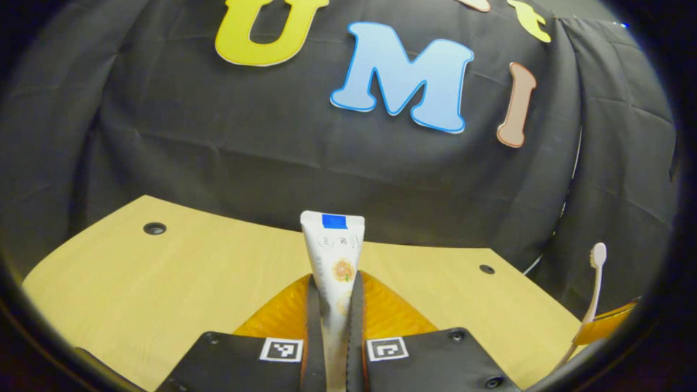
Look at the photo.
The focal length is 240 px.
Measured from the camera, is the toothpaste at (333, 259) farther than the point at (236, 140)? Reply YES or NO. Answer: NO
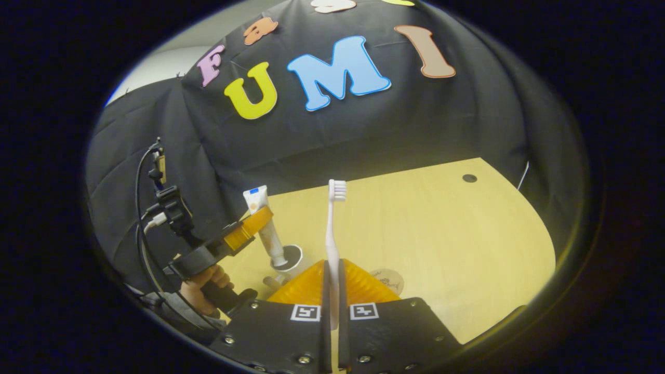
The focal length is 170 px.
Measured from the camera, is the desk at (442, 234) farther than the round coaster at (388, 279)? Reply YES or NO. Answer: YES
